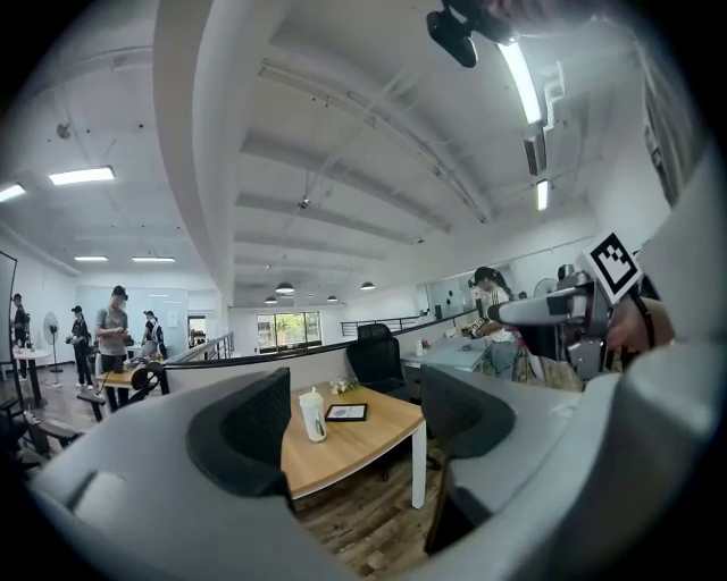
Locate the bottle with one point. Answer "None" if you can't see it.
(x=315, y=414)

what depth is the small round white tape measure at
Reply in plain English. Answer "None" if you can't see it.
None

